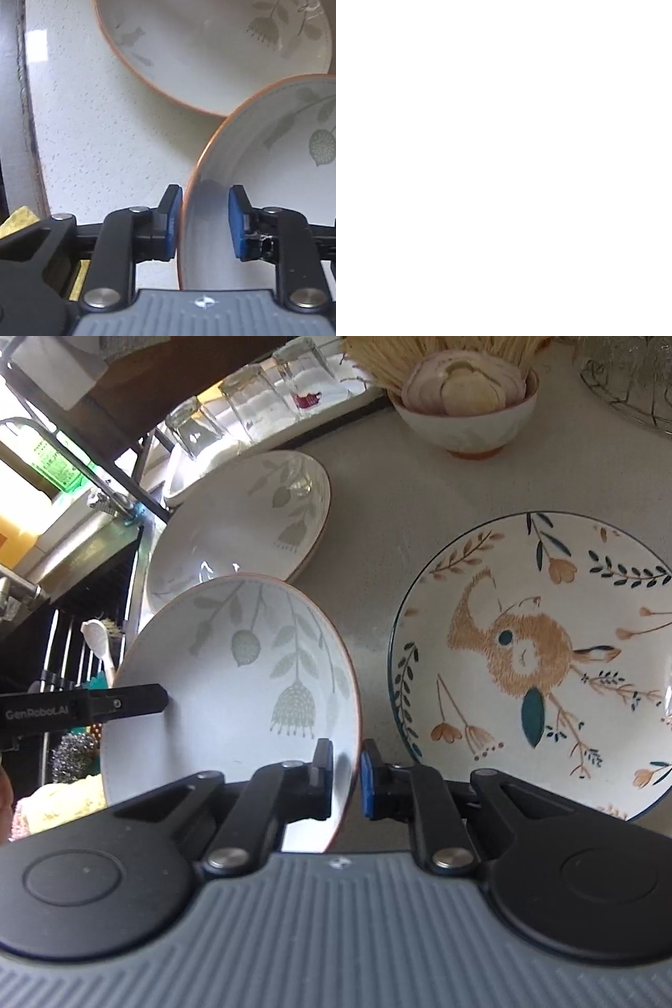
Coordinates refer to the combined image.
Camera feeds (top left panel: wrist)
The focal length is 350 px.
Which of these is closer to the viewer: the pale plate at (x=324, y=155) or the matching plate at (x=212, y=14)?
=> The pale plate.
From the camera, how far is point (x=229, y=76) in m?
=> 0.244 m.
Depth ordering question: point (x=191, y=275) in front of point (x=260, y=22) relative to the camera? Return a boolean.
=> True
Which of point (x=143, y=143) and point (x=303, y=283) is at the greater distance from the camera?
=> Point (x=143, y=143).
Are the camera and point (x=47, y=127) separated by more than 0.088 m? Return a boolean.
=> True
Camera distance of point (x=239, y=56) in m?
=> 0.250 m.
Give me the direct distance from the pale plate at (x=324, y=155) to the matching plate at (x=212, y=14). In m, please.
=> 0.142 m.
